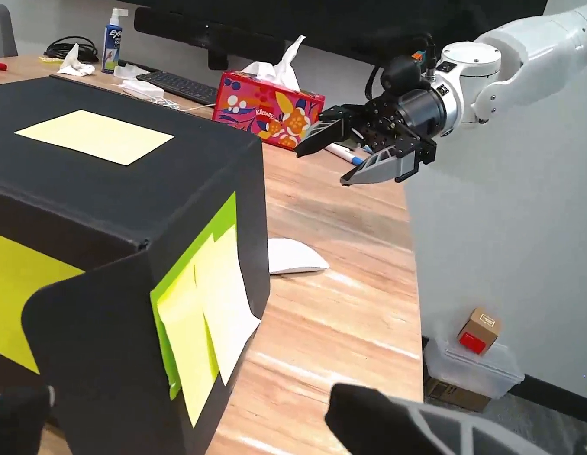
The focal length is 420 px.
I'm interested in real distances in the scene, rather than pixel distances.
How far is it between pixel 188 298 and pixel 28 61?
127.1 centimetres

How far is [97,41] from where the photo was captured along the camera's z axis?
138.1 centimetres

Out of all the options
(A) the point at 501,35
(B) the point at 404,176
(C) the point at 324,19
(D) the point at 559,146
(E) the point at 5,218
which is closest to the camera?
(E) the point at 5,218

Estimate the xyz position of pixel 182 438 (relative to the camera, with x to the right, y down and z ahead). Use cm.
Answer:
(-5.4, 11.0, 20.2)

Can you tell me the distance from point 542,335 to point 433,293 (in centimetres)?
46.3

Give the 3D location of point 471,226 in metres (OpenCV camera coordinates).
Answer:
(0.595, -0.008, 1.493)

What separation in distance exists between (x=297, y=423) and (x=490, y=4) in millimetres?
1204

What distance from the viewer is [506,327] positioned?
5.359ft

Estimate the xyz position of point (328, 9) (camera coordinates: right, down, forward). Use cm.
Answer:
(10.5, -58.6, 117.7)

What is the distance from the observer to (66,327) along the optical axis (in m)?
0.149

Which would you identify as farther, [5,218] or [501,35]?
[501,35]

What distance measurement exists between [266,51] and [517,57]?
80.8cm

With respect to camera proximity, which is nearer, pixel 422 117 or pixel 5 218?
pixel 5 218

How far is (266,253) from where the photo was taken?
1.248ft

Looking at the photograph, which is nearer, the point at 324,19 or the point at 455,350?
the point at 324,19

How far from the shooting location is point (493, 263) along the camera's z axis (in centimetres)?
153.8

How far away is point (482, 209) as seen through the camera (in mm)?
1468

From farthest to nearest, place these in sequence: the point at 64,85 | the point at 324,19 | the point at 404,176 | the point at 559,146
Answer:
the point at 559,146 → the point at 324,19 → the point at 404,176 → the point at 64,85

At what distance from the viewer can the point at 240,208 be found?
29.8 cm

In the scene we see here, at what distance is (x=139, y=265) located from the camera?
6.29 inches

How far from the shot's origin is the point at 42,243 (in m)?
0.167

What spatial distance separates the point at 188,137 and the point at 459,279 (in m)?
1.458

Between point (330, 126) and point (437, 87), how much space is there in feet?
0.443
